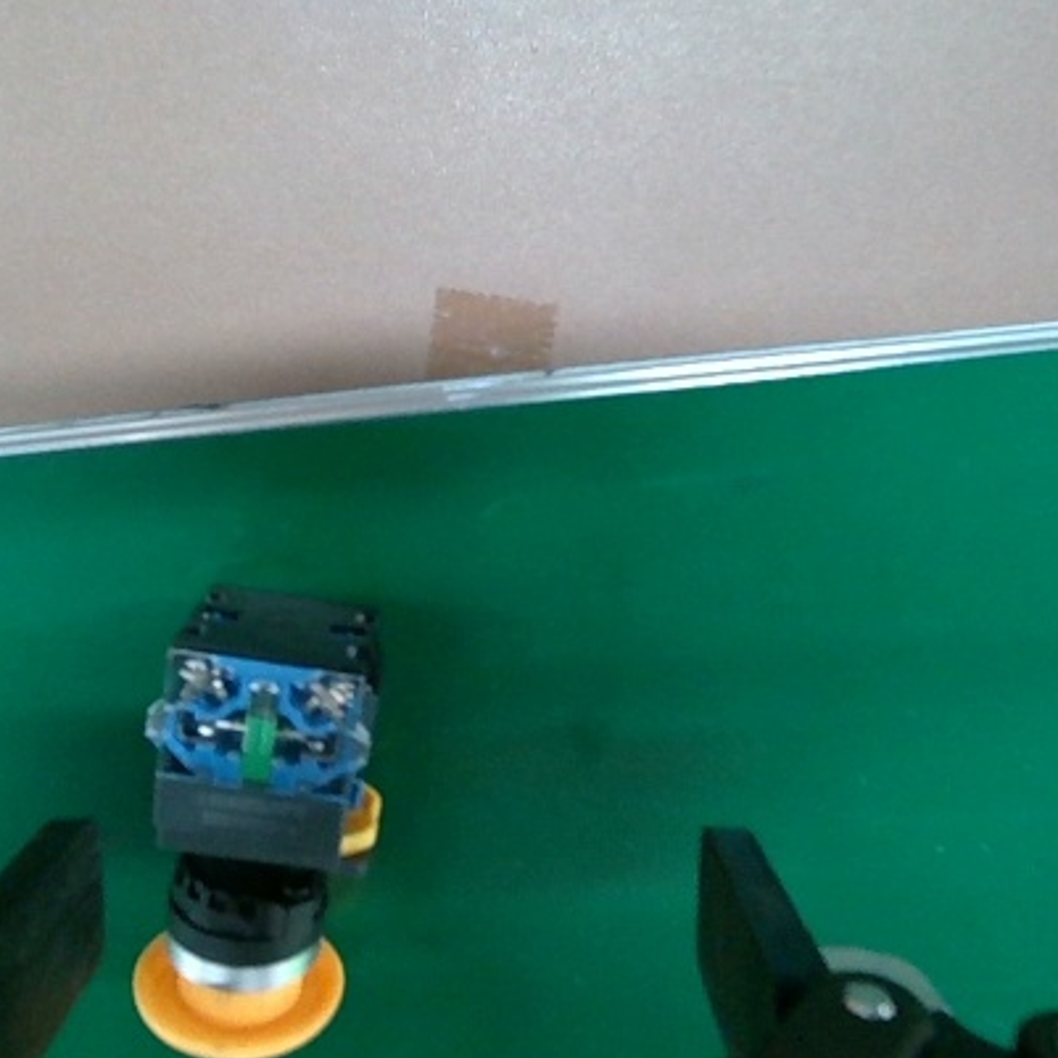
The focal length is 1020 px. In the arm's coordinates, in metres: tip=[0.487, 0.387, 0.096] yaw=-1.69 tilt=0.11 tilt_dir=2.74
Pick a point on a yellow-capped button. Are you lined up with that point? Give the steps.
Yellow-capped button: pixel (259, 821)
Going straight down, the gripper lands at: (424, 750)
Error right in the image ≈ -0.023 m
Error up in the image ≈ 0.007 m (measured in the arm's xy plane; from this camera angle, the point appears below the landing spot)
Image right, in the arm's axes = (cos(yaw), sin(yaw)) = (cos(-1.69), sin(-1.69)) = (-0.119, -0.993)
Image up, in the arm's axes = (-sin(yaw), cos(yaw)) = (0.993, -0.119)
Move = error right × image right + error up × image up = -0.023 × (-0.119, -0.993) + 0.007 × (0.993, -0.119) = (0.010, 0.022) m
New position = tip + move = (0.487, 0.387) + (0.010, 0.022) = (0.497, 0.409) m
Distance to move = √(0.010² + 0.022²) = 0.024 m
Lined up (within 0.02 m)? 0.024 ≥ 0.02, so no
